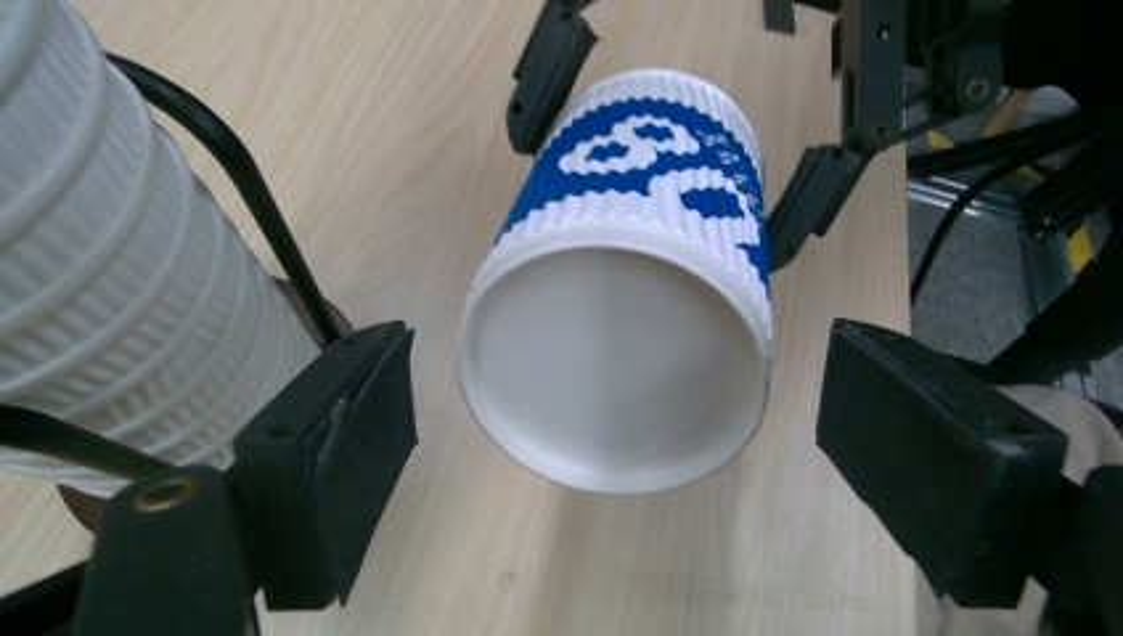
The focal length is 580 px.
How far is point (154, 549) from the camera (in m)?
0.053
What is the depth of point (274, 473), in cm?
6.4
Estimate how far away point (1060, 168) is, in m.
1.126
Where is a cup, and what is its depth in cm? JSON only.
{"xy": [613, 351], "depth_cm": 10.7}
